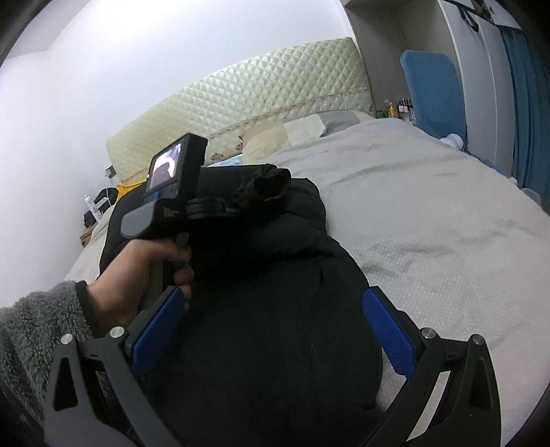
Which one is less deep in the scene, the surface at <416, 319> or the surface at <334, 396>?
The surface at <334, 396>

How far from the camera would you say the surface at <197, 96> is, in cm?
Approximately 95.8cm

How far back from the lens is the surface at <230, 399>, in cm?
Approximately 14.7cm

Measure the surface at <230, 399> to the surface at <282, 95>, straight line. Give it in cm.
Approximately 117.8cm

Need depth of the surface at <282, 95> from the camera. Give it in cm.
Approximately 95.5cm

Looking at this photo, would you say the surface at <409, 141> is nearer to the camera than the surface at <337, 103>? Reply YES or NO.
YES

